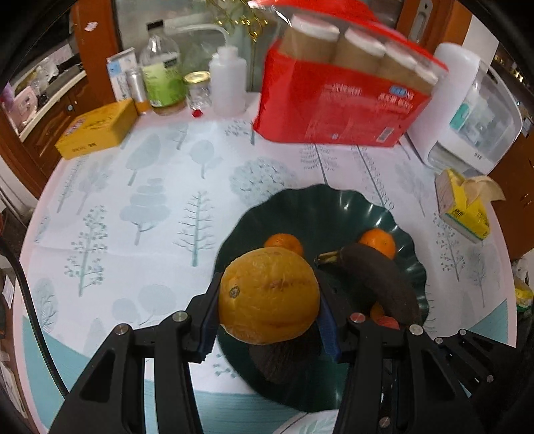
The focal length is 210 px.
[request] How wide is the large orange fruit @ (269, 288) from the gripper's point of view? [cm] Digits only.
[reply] 4.7
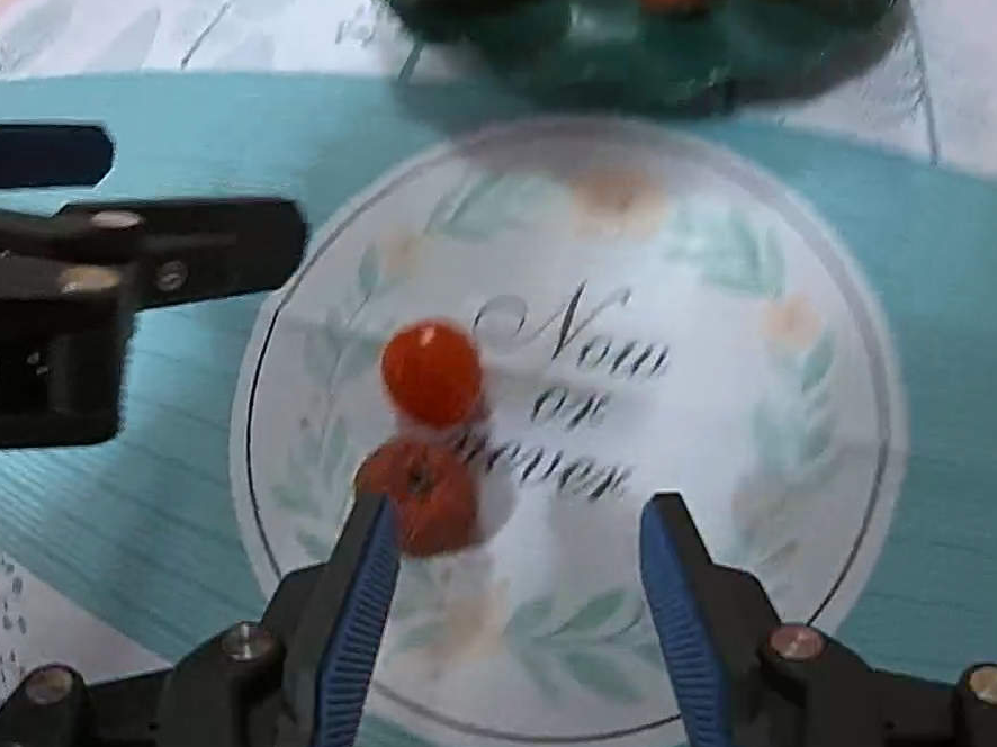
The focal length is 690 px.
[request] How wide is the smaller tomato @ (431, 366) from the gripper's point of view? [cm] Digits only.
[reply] 2.6
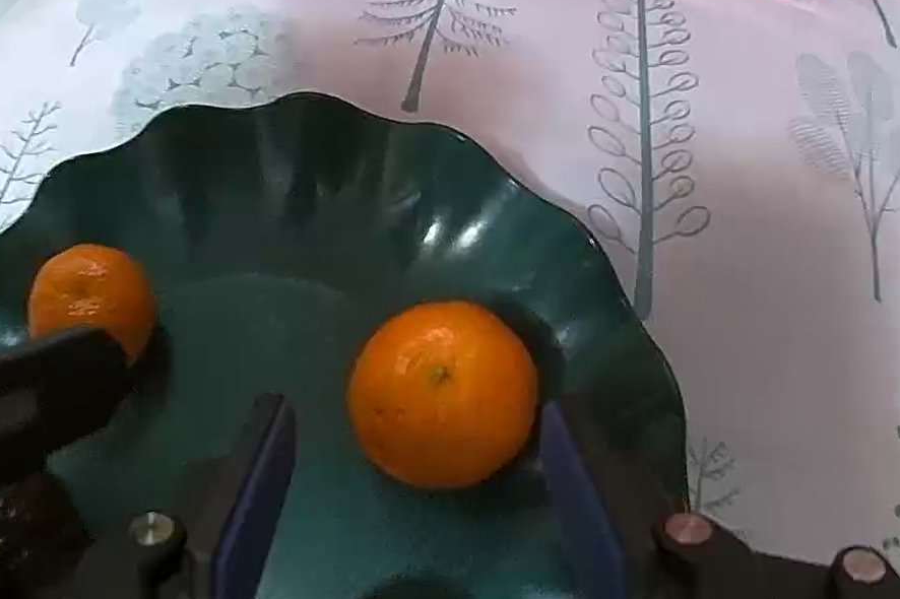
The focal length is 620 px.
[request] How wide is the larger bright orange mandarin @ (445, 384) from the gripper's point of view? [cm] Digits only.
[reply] 4.5
